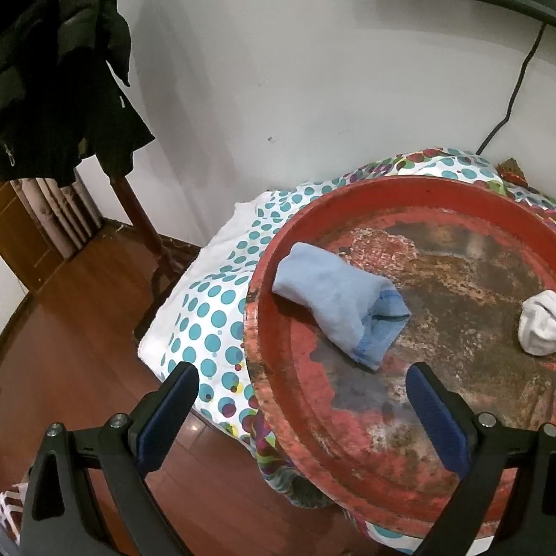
in the frame, does the red tray at pixel x=463, y=253 sit left or right of the blue cloth at pixel x=359, y=309? Answer in JSON. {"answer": "right"}
Is the blue cloth at pixel x=359, y=309 narrow enough for the fingers, given they open to 10cm? Answer in JSON. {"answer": true}
